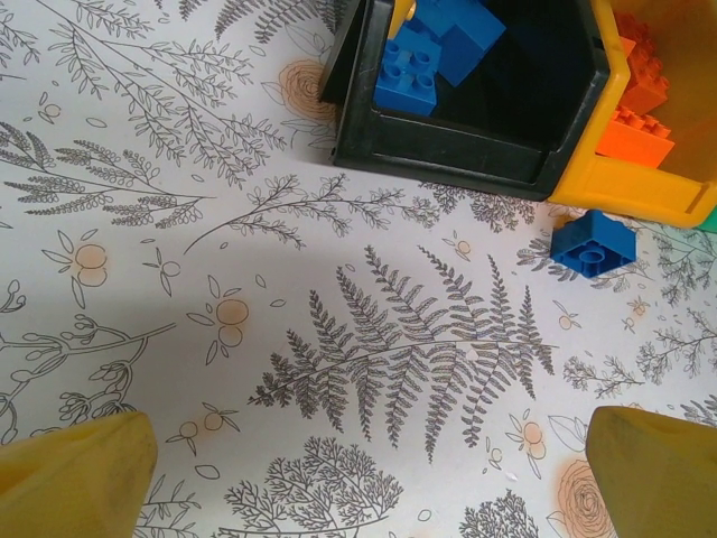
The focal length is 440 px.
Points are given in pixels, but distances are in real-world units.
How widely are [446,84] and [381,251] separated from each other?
0.414ft

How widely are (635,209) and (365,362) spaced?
183 mm

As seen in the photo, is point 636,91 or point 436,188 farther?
point 636,91

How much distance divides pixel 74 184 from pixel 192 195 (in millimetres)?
45

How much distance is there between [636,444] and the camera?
0.257ft

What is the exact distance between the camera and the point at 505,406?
0.703 feet

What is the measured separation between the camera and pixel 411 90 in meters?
0.197

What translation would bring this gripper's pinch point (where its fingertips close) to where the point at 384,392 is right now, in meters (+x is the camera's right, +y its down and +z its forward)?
(0.008, 0.020, 0.101)

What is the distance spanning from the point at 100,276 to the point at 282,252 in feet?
0.240

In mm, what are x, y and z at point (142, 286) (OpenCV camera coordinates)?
(-87, 7, 173)

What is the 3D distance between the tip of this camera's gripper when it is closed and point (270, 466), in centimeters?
9.3

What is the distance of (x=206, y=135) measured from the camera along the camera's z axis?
0.668ft

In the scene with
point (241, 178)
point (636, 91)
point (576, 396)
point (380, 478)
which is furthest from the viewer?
point (636, 91)

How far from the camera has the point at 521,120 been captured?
0.242 m

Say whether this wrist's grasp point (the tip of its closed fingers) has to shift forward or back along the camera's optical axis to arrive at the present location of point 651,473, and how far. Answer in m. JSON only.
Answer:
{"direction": "back", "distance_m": 0.019}

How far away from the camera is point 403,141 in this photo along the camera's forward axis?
0.194 metres

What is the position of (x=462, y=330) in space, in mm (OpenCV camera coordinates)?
(50, 30, 219)

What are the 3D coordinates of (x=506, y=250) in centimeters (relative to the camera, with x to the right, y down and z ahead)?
(8.2, -1.1, 24.7)

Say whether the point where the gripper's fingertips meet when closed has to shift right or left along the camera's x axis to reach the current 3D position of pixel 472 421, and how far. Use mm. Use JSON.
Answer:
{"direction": "right", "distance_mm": 50}

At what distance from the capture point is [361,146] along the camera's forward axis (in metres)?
0.189

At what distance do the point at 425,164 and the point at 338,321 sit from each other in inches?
3.25

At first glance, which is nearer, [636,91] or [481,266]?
[481,266]

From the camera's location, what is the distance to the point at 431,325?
214mm

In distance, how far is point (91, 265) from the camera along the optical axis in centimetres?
16.8

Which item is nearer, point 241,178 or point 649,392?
point 241,178

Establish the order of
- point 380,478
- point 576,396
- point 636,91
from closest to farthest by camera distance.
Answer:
point 380,478, point 576,396, point 636,91

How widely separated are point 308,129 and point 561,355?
0.182 meters
